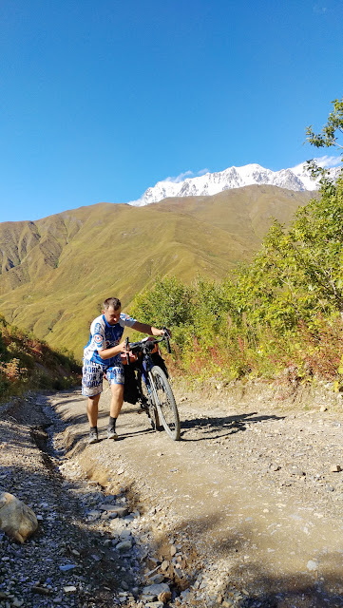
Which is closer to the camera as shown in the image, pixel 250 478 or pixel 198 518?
pixel 198 518

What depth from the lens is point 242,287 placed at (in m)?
8.45

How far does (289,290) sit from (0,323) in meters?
31.9

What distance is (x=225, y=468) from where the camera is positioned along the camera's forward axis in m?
4.00

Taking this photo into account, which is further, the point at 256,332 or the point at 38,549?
the point at 256,332

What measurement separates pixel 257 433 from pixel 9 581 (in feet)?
12.6

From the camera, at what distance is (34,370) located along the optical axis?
30500 mm

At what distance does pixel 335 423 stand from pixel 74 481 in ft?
12.6

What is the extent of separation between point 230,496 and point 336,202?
21.2ft

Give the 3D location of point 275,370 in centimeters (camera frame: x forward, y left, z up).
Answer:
(750, -220, -142)

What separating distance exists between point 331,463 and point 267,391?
12.5 ft

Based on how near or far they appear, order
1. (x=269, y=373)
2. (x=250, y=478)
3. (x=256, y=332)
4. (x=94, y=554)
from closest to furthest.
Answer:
(x=94, y=554) < (x=250, y=478) < (x=269, y=373) < (x=256, y=332)

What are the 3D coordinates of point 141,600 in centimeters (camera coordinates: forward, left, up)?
(230, 20, -193)

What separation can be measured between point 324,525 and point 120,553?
1.64 metres

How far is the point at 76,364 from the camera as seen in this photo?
50.6 m

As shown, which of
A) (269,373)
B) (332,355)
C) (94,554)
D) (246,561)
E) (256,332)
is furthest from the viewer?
(256,332)

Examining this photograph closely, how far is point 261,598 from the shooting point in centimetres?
203

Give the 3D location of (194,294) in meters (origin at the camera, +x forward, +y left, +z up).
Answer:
(21.70, -1.40, 0.56)

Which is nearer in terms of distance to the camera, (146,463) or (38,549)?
(38,549)

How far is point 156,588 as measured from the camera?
7.91 ft

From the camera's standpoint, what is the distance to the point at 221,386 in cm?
898

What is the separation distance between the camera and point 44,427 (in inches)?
399

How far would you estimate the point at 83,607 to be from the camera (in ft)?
6.88
